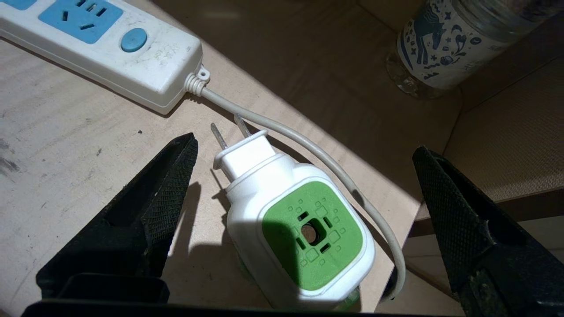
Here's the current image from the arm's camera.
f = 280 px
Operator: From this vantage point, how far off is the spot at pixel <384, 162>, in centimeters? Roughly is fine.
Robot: Approximately 24 cm
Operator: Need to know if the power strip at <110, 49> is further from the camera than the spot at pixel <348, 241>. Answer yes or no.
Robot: Yes
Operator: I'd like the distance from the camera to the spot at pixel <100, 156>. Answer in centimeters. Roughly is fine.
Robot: Approximately 18 cm
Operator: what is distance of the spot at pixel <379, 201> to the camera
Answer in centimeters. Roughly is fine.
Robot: Approximately 22 cm
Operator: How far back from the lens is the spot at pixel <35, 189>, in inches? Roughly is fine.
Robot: Approximately 7 in
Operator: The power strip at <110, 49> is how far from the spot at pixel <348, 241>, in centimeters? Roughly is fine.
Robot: Approximately 18 cm
